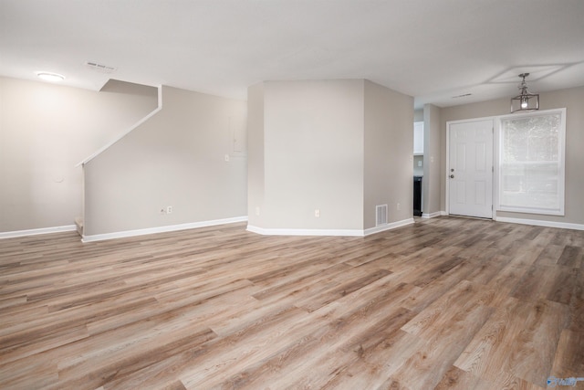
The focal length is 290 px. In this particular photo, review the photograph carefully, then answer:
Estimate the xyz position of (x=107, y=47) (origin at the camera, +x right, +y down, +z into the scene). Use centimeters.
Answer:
(-214, -170, 336)

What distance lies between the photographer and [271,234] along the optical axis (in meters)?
4.60

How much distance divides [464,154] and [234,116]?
498 cm

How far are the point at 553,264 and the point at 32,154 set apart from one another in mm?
7264

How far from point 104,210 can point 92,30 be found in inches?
99.1

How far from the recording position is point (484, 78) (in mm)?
4422

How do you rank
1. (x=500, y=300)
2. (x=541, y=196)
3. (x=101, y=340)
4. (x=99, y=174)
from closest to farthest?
(x=101, y=340)
(x=500, y=300)
(x=99, y=174)
(x=541, y=196)

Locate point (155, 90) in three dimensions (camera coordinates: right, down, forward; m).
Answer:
(-2.70, -2.06, 5.71)

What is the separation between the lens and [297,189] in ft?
15.0

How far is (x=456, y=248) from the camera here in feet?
12.2

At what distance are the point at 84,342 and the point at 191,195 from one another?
375cm

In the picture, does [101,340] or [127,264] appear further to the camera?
[127,264]

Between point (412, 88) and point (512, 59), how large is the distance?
149 centimetres

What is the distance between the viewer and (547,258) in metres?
3.29

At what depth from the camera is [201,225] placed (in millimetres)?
5379

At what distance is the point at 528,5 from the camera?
2.49 m

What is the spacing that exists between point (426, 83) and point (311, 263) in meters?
3.61

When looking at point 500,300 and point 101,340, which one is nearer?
point 101,340

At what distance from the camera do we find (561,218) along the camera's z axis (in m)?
5.14

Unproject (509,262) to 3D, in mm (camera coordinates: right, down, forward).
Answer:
(2369, 735, 3148)

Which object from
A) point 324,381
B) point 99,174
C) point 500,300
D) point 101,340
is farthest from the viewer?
point 99,174

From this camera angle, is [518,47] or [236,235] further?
[236,235]

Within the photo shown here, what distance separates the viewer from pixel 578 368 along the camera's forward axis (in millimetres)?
1425
